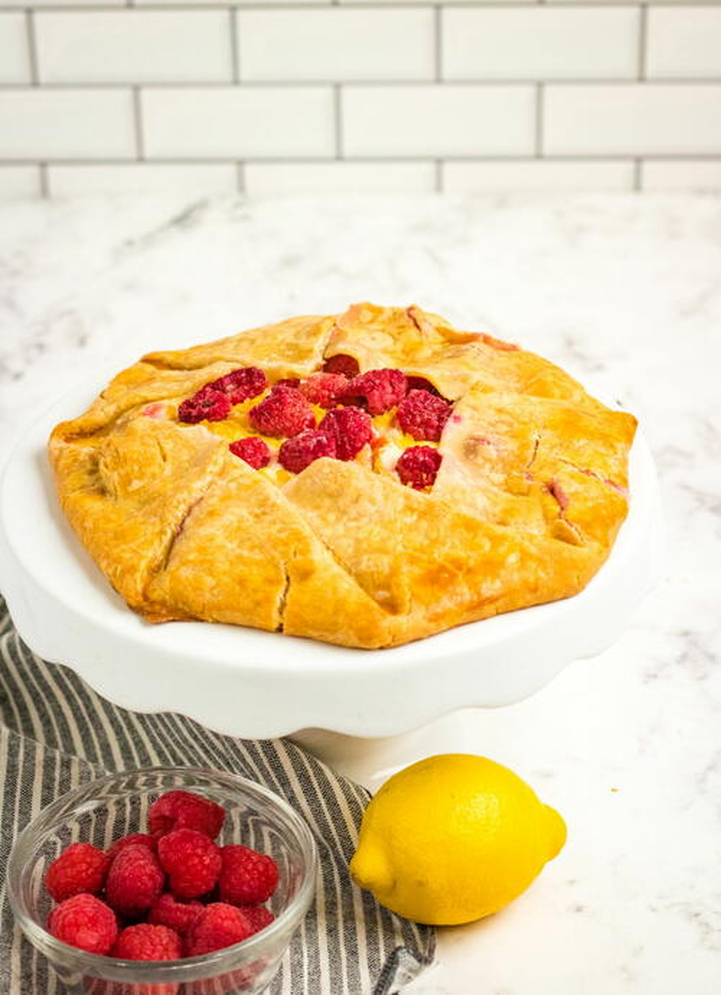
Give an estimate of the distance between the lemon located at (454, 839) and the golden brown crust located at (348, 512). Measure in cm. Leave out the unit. 13.9
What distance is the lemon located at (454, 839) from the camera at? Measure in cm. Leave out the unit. 85.1
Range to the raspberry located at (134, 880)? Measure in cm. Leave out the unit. 83.5
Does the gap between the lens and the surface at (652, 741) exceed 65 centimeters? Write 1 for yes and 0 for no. 1
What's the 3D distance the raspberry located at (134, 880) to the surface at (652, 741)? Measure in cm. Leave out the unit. 26.0
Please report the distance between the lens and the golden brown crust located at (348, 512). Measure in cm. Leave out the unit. 89.8
